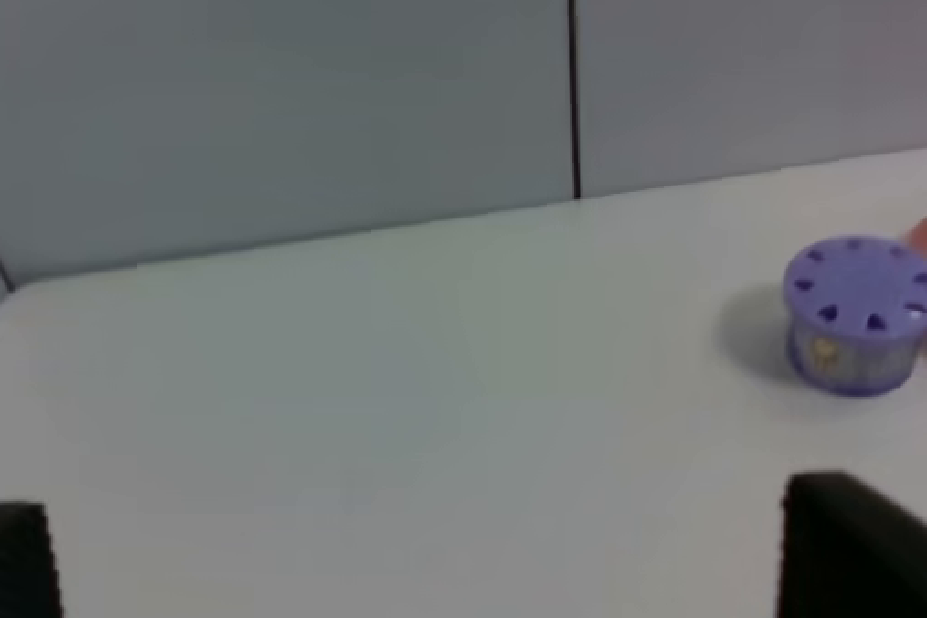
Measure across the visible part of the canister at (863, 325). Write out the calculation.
Real span ≈ 8.1 cm
Edge pixels: (863, 236), (863, 395)
Span in the image = 395 - 236 = 159 px
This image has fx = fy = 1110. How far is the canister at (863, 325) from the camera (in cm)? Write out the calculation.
Distance = focal length * real span / span in the image = 1110 * 8.1 / 159 = 56.5 cm
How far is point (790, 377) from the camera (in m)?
0.56
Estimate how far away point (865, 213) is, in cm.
65.5
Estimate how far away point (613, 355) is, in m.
0.58
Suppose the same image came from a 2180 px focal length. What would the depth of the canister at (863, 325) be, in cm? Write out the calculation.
Distance = focal length * real span / span in the image = 2180 * 8.1 / 159 = 111.1 cm
